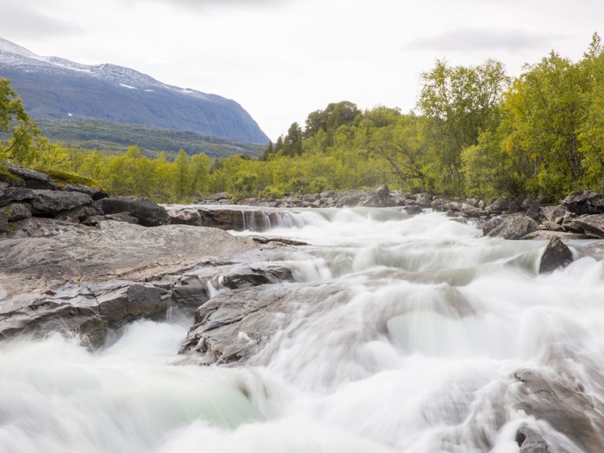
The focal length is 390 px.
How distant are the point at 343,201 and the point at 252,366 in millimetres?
32934

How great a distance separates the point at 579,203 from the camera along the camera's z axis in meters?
18.3

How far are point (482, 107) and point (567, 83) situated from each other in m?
10.6

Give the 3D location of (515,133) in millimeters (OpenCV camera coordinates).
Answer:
(14295, -6210, 25381)

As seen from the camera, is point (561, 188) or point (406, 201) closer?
point (561, 188)

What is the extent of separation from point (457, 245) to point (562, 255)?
4.21m

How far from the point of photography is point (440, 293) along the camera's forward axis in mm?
9608

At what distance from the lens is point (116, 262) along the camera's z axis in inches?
465

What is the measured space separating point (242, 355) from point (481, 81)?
115ft

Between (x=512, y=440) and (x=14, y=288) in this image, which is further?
(x=14, y=288)

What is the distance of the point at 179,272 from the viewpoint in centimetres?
1136

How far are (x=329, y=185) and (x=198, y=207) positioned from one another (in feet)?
129

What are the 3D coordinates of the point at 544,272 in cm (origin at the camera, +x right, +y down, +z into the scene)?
(768, 147, 1196)

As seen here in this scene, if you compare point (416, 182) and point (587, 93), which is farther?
point (416, 182)

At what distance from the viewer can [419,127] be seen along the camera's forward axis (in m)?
37.7

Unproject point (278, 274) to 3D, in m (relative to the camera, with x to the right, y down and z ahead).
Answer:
(-0.69, 1.41, 11.28)

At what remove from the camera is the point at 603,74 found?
21.3 metres

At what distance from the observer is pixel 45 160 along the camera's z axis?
3208 cm

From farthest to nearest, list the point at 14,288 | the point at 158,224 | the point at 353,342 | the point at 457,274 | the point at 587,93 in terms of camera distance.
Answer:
the point at 587,93
the point at 158,224
the point at 457,274
the point at 14,288
the point at 353,342

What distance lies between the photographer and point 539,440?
185 inches

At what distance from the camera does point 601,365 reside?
21.7 ft

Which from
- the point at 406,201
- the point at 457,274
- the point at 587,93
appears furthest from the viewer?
the point at 406,201

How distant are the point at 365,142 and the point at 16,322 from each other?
174ft
